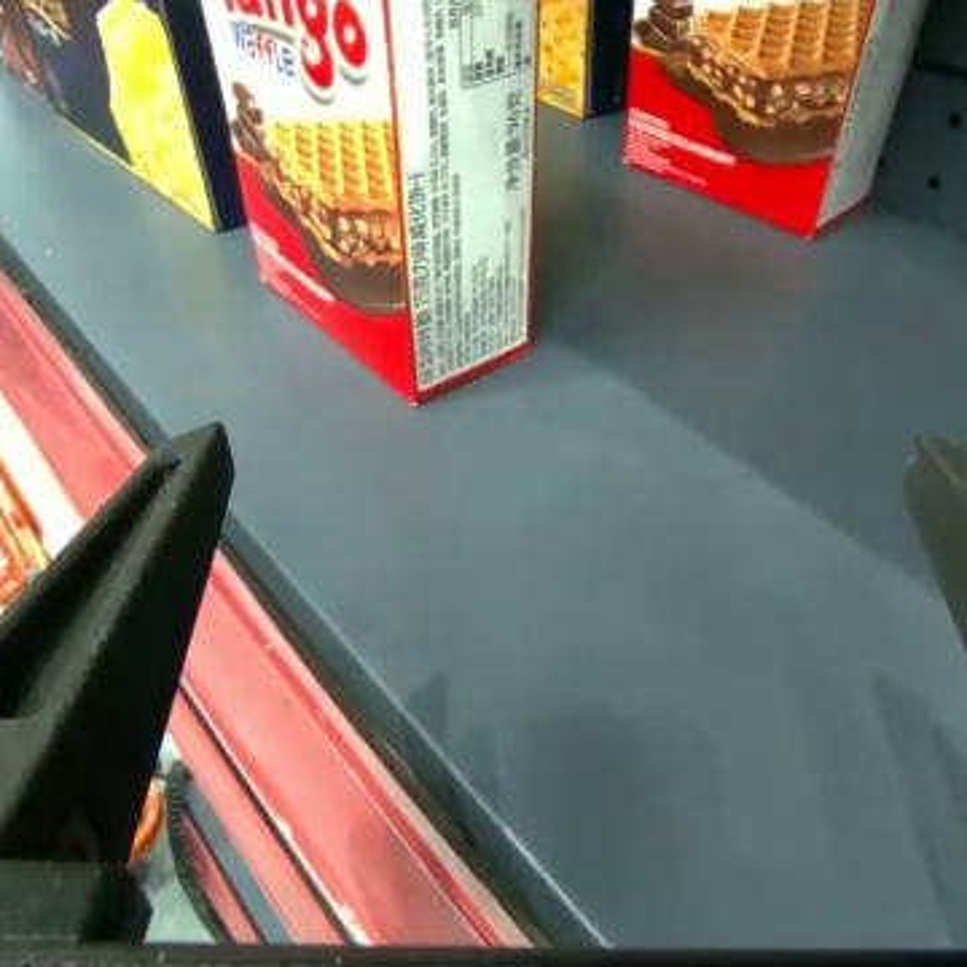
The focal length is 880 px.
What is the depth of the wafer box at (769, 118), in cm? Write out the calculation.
Real size ≈ 10.0 cm
Edge pixels: (629, 118), (887, 118)
Apparent size = 887 - 629 = 258 px
Distance from the camera = focal length * real size / apparent size = 880 * 10.0 / 258 = 34.1 cm
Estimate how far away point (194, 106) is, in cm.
30.0
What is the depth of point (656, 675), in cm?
20.7
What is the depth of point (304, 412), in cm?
26.8
